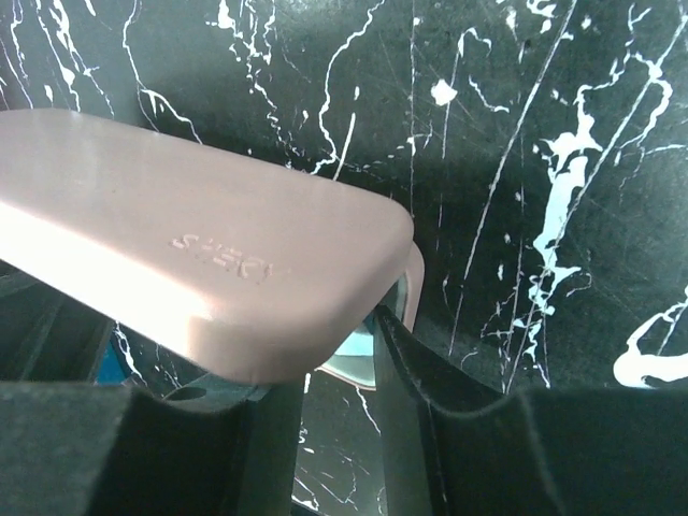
Report the depth value at pixel (321, 228). No need to be exact.
Approx. 99 millimetres.
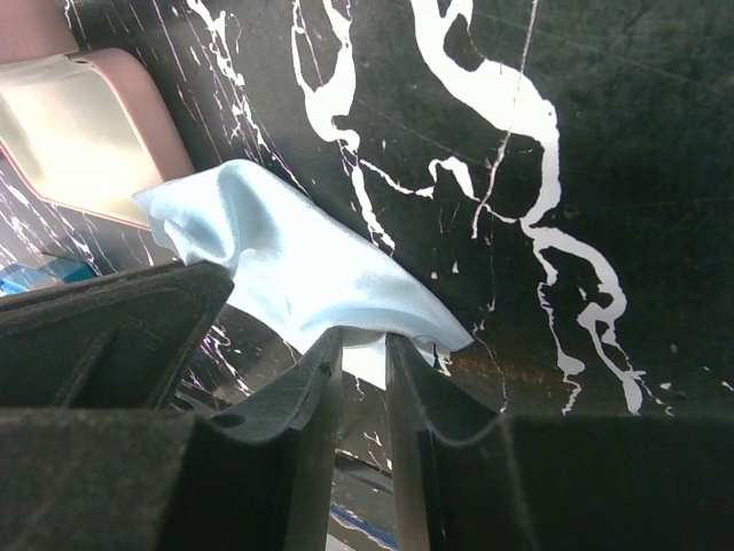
Report the depth value at pixel (212, 284). No need to be exact.
Approx. 140 millimetres.
